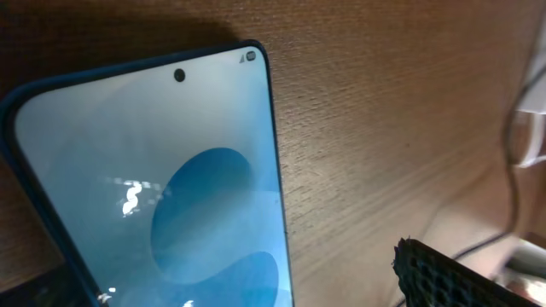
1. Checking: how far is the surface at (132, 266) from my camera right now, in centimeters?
Around 8.5 centimeters.
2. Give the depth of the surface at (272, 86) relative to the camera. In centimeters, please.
Around 11.8 centimeters.
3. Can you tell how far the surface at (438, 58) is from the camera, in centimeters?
Around 18.8 centimeters.
